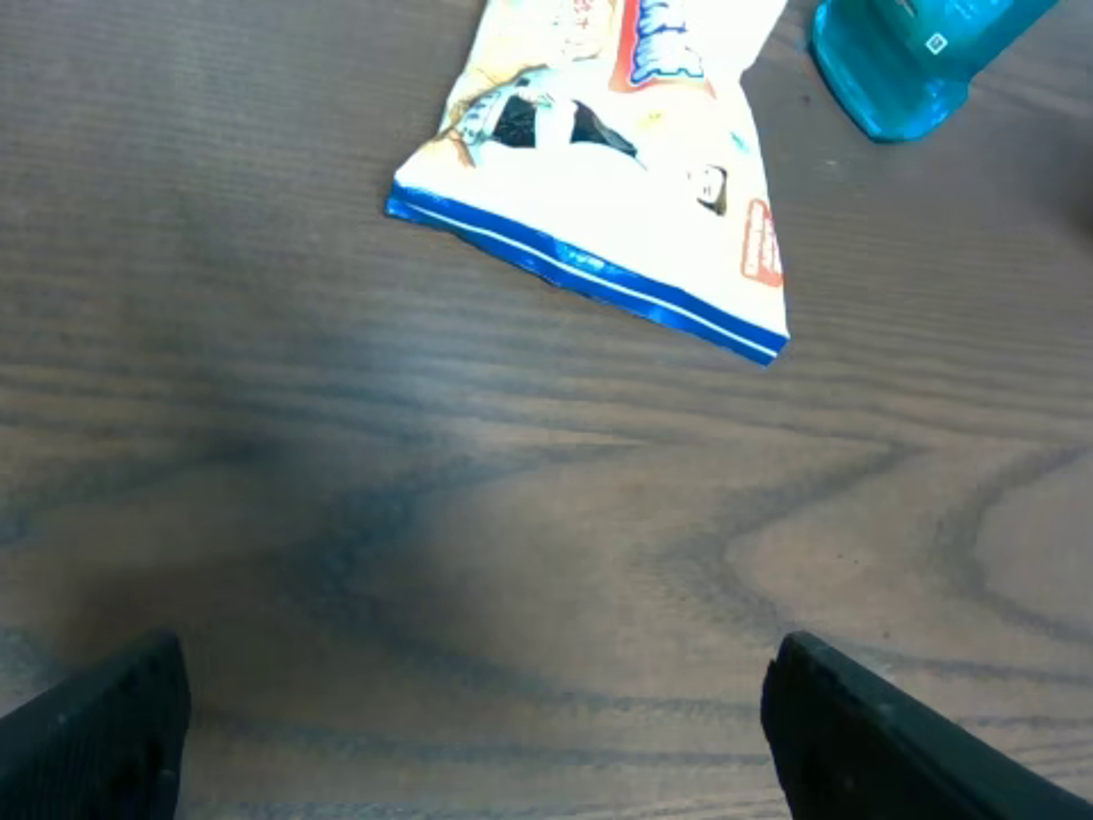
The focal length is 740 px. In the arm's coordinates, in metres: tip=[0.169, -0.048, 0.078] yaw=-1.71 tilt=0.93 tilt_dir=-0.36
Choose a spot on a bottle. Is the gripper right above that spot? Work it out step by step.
Bottle: at (905, 48)
Where the gripper would land: (356, 712)
Error right in the image ≈ 0.202 m
Error up in the image ≈ 0.256 m
Image right, in the arm's axes = (cos(yaw), sin(yaw)) = (cos(-1.71), sin(-1.71)) = (-0.139, -0.990)
Image up, in the arm's axes = (-sin(yaw), cos(yaw)) = (0.990, -0.139)
Move = error right × image right + error up × image up = 0.202 × (-0.139, -0.990) + 0.256 × (0.990, -0.139) = (0.225, -0.236) m
New position = tip + move = (0.169, -0.048) + (0.225, -0.236) = (0.394, -0.284) m
Distance to move = √(0.225² + (-0.236)²) = 0.326 m
Lined up (within 0.02 m)? 0.326 ≥ 0.02, so no
